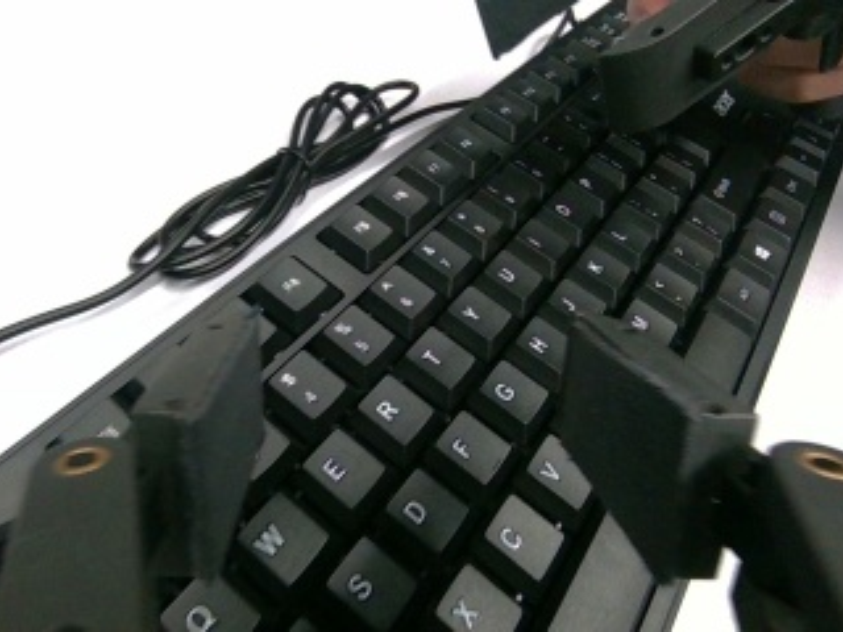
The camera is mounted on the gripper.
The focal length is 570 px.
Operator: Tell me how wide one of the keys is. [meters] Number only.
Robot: 0.016
